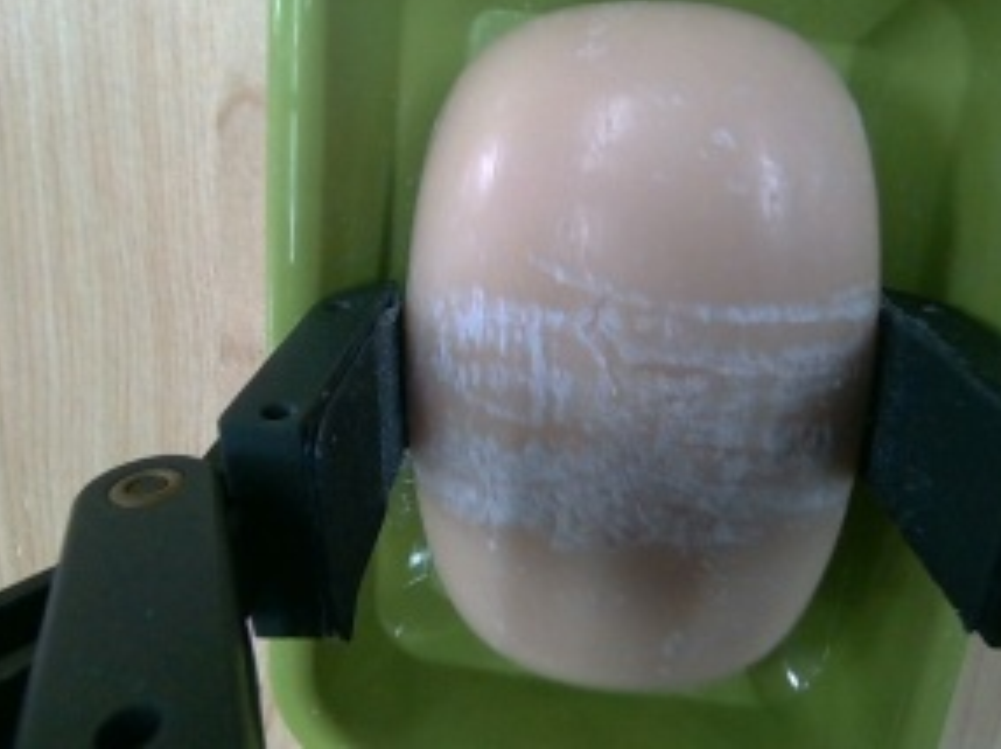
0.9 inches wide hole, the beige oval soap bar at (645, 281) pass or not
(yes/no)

no

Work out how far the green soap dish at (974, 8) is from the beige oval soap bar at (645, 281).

5.7 centimetres

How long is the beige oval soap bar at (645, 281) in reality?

7.4 centimetres

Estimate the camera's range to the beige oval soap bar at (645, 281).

7.1 centimetres

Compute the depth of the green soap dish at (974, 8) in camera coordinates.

9.0 centimetres

